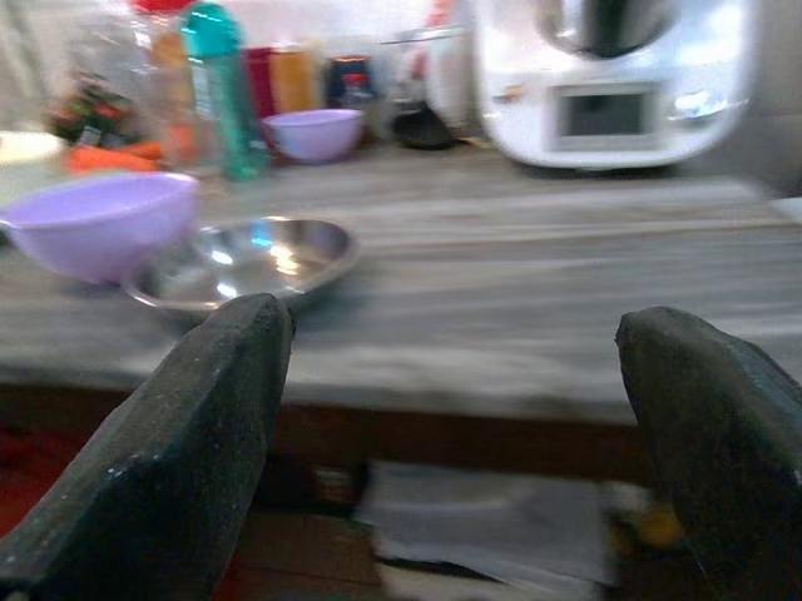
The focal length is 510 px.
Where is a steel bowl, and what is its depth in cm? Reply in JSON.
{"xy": [244, 261], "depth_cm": 38.6}
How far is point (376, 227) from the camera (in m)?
0.47
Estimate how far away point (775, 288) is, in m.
0.31
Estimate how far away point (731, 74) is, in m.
0.52
